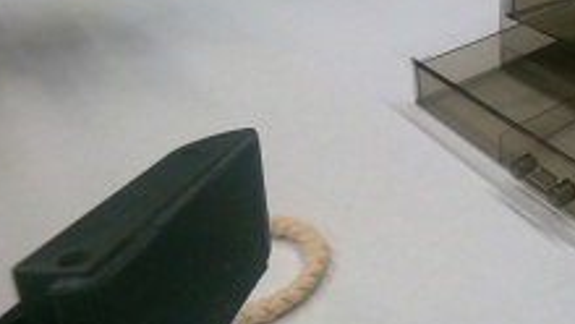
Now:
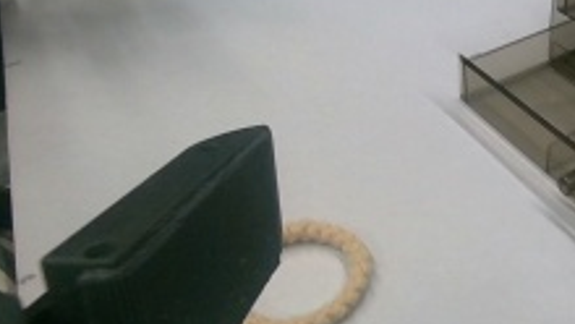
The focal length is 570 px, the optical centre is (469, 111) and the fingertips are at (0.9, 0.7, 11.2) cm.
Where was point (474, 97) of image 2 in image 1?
[428, 101]
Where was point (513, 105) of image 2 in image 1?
[465, 100]
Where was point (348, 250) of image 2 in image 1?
[304, 240]
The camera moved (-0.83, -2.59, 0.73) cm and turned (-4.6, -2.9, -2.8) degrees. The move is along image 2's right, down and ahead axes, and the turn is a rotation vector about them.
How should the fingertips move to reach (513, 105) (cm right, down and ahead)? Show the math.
Same point in image 1: (465, 100)
Lens distortion: small
Corrected for the turn = (465, 100) rotated by (4.6, 2.9, 2.8) degrees = (496, 55)
Shift in y = 55 - 105 = -50 px
Pixels from centre = 55 - 111 = -56 px
Depth = (focal length * move down - pixels from centre * move ahead) / shift = (570 * (-2.59) - (-56) * 0.73) / (-50) = (-1476.3 - (-40.88)) / (-50) = -1435.42 / (-50) = 28.7 cm
Right of the camera = (x - centre x) * depth / focal length = (513 - 469) * 28.7 / 570 = 2.2 cm
Down from the camera = (y - centre y) * depth / focal length = (105 - 111) * 28.7 / 570 = -0.3 cm
Offset = (right, down, depth) - fingertips = (2.2, -0.3, 28.7) - (0.9, 0.7, 11.2) = (1.3, -1.0, 17.5) cm
Between the fingers? no
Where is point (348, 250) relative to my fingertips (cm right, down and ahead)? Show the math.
Same point in image 1: (304, 240)
Lens distortion: small
Corrected for the turn = (304, 240) rotated by (4.6, 2.9, 2.8) degrees = (332, 184)
Shift in y = 184 - 250 = -66 px
Pixels from centre = 184 - 111 = 73 px
Depth = (focal length * move down - pixels from centre * move ahead) / shift = (570 * (-2.59) - 73 * 0.73) / (-66) = (-1476.3 - 53.29) / (-66) = -1529.59 / (-66) = 23.2 cm
Right of the camera = (x - centre x) * depth / focal length = (348 - 469) * 23.2 / 570 = -4.9 cm
Down from the camera = (y - centre y) * depth / focal length = (250 - 111) * 23.2 / 570 = 5.7 cm
Offset = (right, down, depth) - fingertips = (-4.9, 5.7, 23.2) - (0.9, 0.7, 11.2) = (-5.8, 5.0, 12.0) cm
Between the fingers? no
